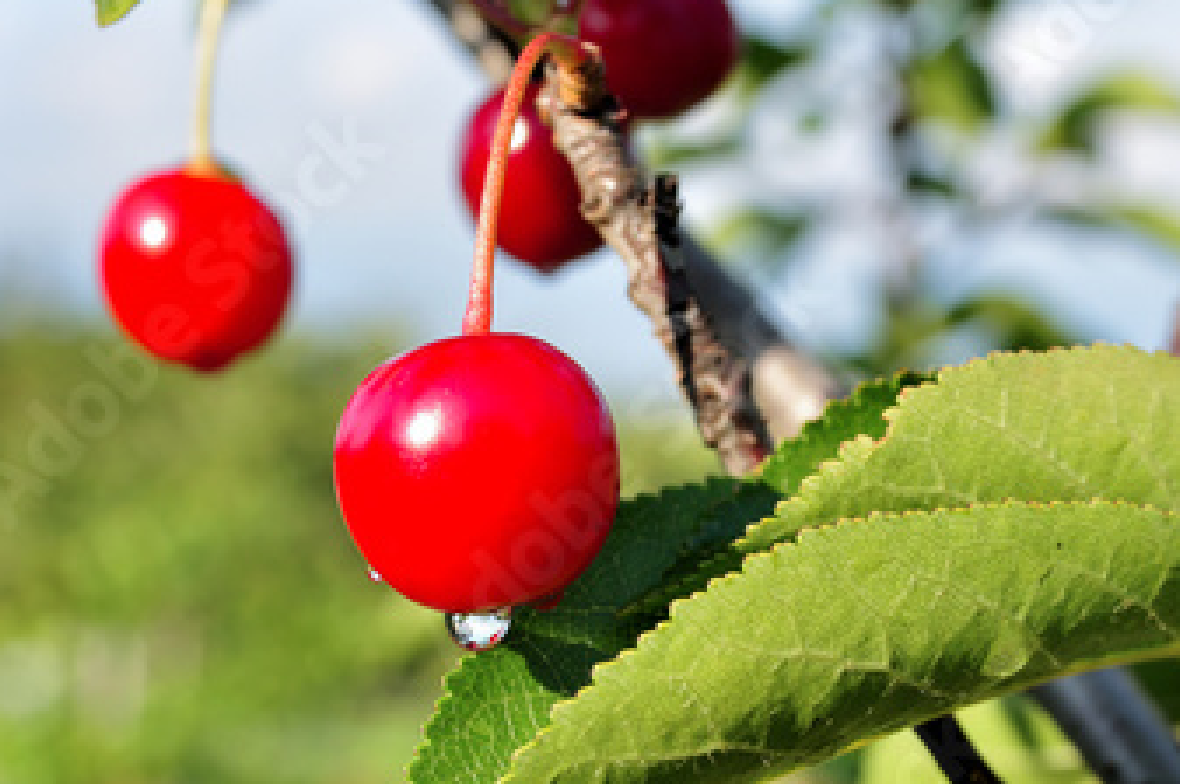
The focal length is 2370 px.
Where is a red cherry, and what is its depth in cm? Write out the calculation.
Pixel: (477, 470)
Endpoints: (337, 488), (614, 456)
Size in the image = sqrt((614 - 337)**2 + (488 - 456)**2) = 279 px
Real size ~ 2.0 cm
Depth = focal length * real size / size in the image = 2370 * 2.0 / 279 = 17.0 cm
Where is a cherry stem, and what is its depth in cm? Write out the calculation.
Pixel: (502, 173)
Endpoints: (467, 334), (540, 33)
Size in the image = sqrt((540 - 467)**2 + (334 - 33)**2) = 310 px
Real size ~ 2.4 cm
Depth = focal length * real size / size in the image = 2370 * 2.4 / 310 = 18.3 cm
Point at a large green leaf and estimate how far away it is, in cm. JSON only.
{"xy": [880, 614], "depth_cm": 15.7}
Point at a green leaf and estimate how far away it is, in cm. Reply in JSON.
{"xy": [814, 687], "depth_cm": 15.8}
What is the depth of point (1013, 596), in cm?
16.2
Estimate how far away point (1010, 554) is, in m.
0.161
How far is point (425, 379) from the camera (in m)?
0.172
